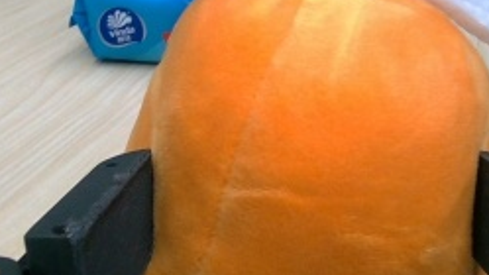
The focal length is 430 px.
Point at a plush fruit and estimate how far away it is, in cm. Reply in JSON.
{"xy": [319, 177], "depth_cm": 7.3}
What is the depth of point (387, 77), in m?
0.077
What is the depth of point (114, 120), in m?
0.272
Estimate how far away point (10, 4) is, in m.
0.417
